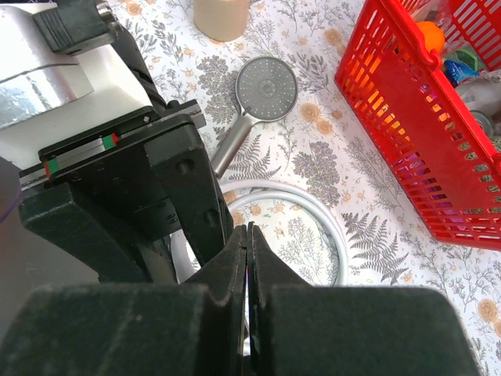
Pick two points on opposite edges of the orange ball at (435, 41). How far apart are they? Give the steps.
True span ~ 6.0 cm
Endpoints: (428, 21), (439, 52)
Span in the image = sqrt((439 - 428)**2 + (52 - 21)**2) = 33 px
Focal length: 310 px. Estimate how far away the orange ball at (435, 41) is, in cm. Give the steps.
Distance = focal length * true span / span in the image = 310 * 6.0 / 33 = 56.4 cm
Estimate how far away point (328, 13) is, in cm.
65.0
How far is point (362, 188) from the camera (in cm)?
58.3
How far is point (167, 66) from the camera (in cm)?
58.9
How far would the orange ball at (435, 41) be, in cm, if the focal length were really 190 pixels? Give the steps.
Distance = focal length * true span / span in the image = 190 * 6.0 / 33 = 34.5 cm
